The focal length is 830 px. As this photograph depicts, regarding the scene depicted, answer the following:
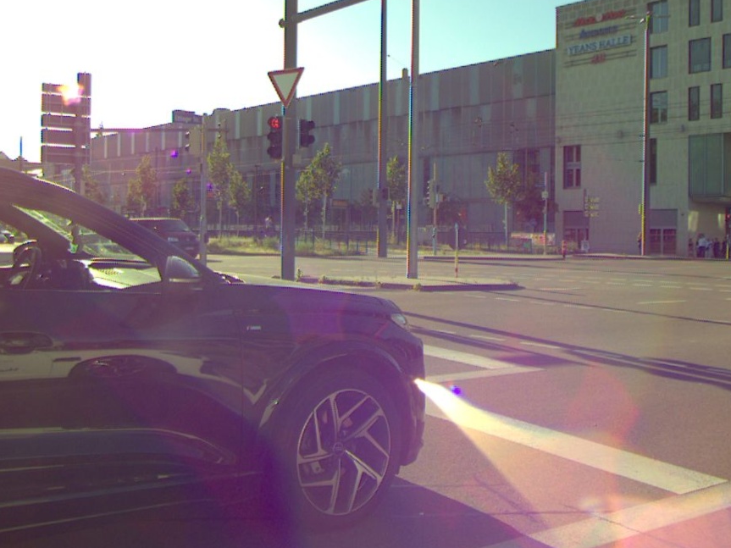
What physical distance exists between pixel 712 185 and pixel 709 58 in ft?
30.2

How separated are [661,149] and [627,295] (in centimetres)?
5655

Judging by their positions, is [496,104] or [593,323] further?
[496,104]

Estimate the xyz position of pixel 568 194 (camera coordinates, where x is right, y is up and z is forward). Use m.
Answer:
(17.32, 6.77, 75.46)

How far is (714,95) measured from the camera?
66.4m

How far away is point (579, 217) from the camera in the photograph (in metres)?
70.6

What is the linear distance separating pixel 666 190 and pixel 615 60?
1136 cm

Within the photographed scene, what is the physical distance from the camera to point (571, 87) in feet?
245

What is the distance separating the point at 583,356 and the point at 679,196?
6350 centimetres

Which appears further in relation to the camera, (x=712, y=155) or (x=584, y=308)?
(x=712, y=155)

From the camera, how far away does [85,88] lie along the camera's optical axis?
31.6 meters

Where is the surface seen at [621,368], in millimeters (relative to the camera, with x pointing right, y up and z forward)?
(2420, -849, 8566)

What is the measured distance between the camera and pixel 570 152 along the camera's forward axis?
248 ft

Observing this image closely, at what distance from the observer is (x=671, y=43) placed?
6854 cm

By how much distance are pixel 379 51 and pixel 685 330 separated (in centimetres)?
3128

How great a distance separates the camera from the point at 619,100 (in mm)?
71811

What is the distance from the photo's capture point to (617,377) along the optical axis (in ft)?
26.8

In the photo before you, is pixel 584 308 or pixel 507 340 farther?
pixel 584 308

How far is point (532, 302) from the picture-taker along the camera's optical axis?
14.5 metres

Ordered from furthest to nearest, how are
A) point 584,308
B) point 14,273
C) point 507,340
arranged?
point 584,308 > point 507,340 > point 14,273

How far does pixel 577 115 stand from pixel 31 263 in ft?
242

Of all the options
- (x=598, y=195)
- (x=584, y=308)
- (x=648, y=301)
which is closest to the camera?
(x=584, y=308)

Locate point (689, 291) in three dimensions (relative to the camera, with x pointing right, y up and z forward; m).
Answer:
(6.53, -0.29, 18.28)
